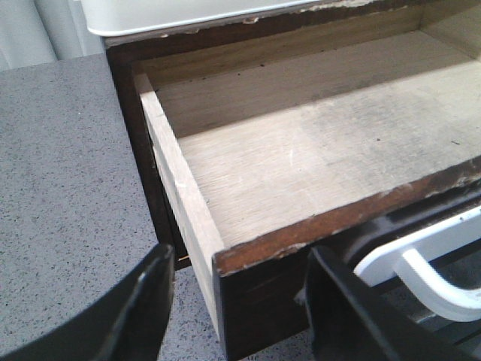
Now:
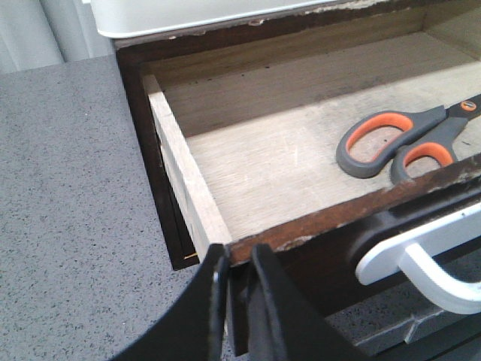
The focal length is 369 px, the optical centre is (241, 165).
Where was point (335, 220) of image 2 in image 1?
[330, 226]
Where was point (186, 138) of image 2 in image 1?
[179, 139]
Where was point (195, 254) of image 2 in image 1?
[188, 257]
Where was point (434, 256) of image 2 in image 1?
[430, 261]
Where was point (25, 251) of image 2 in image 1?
[17, 253]
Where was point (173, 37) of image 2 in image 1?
[166, 35]
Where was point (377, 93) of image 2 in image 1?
[374, 93]
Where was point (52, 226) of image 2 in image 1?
[44, 226]
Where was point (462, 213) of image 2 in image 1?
[460, 217]
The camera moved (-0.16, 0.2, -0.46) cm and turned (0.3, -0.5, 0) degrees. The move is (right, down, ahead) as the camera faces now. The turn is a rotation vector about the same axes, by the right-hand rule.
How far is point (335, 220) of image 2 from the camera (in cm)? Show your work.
In image 1: (330, 226)
Lens distortion: small
With the camera's turn undone = (330, 226) rotated by (-0.3, 0.5, 0) degrees = (333, 228)
Parallax in y = 228 − 220 = 8 px, too small to triangulate
Estimated depth ≈ 12.9 cm
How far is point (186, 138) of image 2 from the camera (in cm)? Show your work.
In image 1: (179, 139)
Lens distortion: small
With the camera's turn undone = (179, 139) rotated by (-0.3, 0.5, 0) degrees = (182, 141)
Parallax in x = 182 − 186 = -4 px, too small to triangulate
Estimated depth ≈ 26.6 cm
